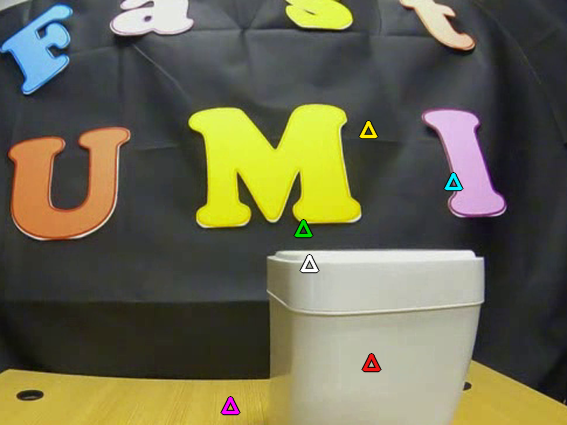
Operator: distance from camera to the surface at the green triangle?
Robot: 74.6 centimetres.
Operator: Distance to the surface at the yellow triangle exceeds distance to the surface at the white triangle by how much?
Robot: 55.7 centimetres.
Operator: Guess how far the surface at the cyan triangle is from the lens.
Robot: 79.2 centimetres.
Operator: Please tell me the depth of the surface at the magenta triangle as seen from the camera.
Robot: 52.7 centimetres.
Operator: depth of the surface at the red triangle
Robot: 26.0 centimetres.
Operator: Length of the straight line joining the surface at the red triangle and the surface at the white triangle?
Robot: 9.8 centimetres.
